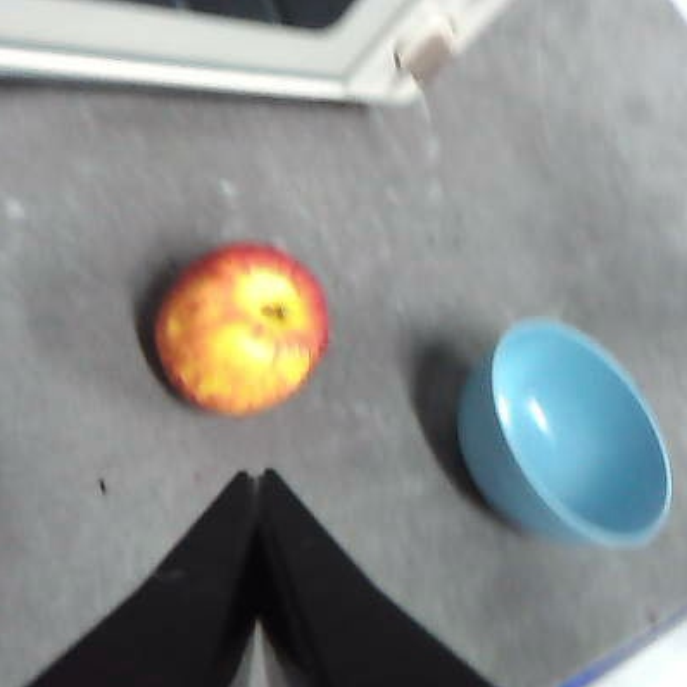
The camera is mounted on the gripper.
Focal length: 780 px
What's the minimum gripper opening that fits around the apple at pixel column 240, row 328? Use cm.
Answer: That'd be about 6.9 centimetres.
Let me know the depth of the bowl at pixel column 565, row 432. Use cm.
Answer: Looks like 45.9 centimetres.
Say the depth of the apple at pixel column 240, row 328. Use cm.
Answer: I'd say 31.6 centimetres.
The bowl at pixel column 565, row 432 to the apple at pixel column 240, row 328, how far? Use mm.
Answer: My estimate is 244 millimetres.
